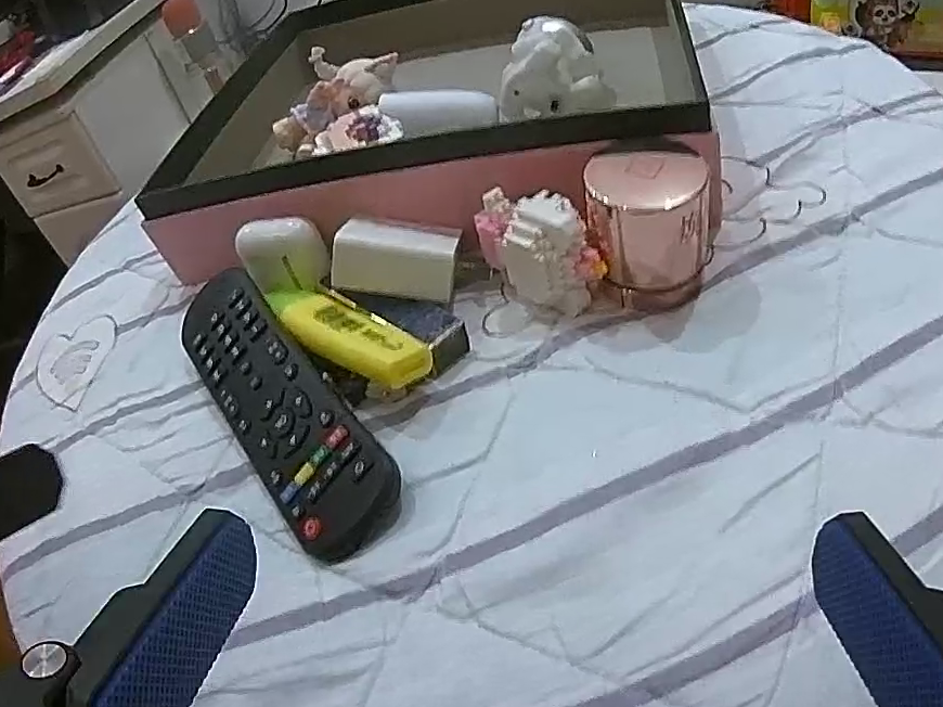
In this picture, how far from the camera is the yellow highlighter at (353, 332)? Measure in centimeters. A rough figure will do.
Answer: 25 cm
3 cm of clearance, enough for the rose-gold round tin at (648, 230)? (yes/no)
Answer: No
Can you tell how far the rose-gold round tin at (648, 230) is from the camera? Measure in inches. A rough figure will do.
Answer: 9 in
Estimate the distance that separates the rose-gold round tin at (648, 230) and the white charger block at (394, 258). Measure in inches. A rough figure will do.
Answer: 4 in
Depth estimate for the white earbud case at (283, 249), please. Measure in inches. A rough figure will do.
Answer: 11 in
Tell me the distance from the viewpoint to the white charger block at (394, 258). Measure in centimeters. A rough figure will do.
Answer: 26 cm
